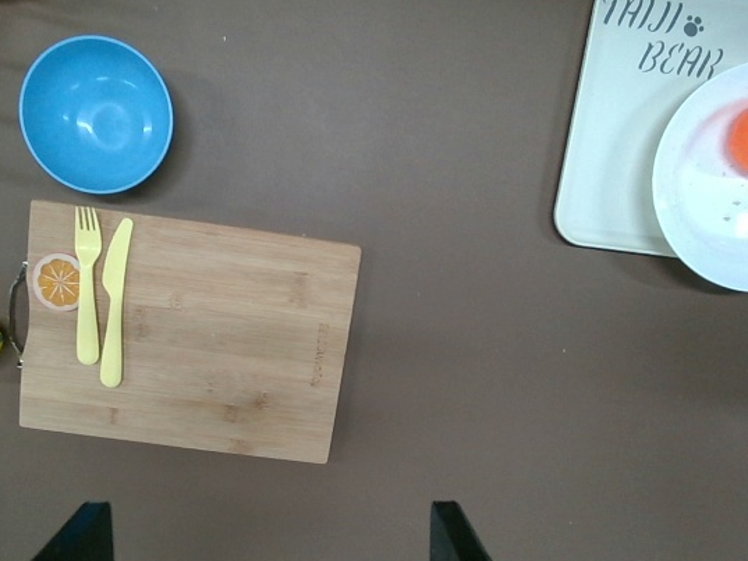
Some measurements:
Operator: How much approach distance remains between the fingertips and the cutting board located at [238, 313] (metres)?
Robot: 0.389 meters.
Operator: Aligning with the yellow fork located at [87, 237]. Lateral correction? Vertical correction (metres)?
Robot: 0.206 meters left, then 0.100 meters up.
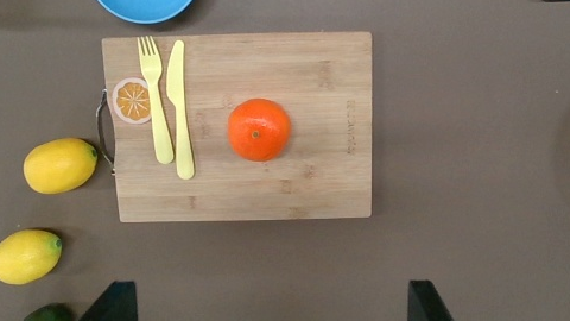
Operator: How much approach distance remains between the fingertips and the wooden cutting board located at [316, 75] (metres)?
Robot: 0.410 meters.
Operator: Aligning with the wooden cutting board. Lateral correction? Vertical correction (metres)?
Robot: 0.026 meters right, then 0.077 meters up.
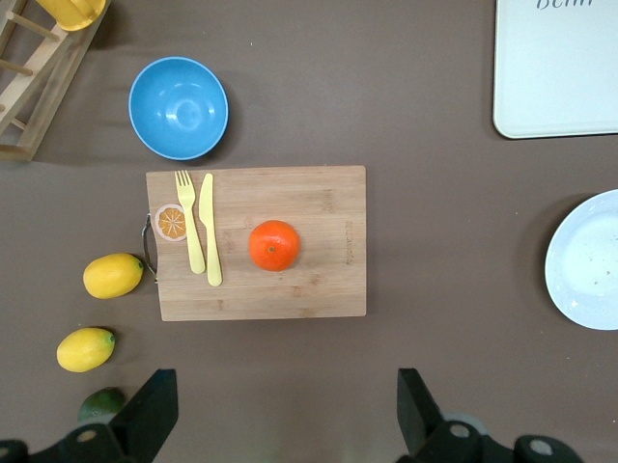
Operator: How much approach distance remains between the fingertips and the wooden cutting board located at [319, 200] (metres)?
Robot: 0.409 meters.
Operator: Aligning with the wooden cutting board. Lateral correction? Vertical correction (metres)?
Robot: 0.020 meters right, then 0.080 meters up.
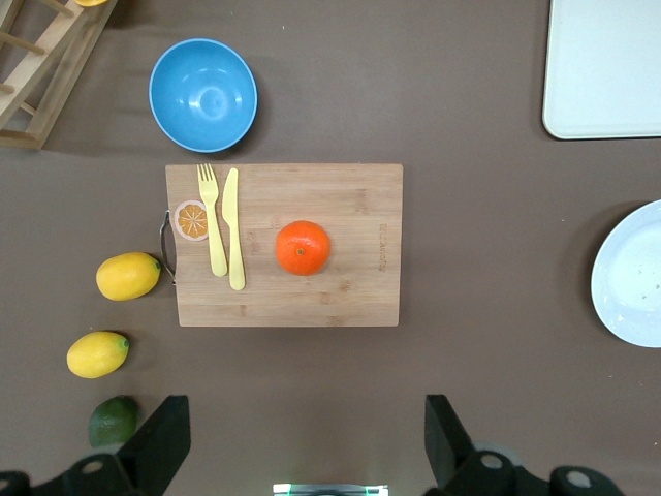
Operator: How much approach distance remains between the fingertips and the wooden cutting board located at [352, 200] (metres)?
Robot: 0.407 meters.
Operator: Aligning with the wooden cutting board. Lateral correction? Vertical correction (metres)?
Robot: 0.036 meters right, then 0.099 meters up.
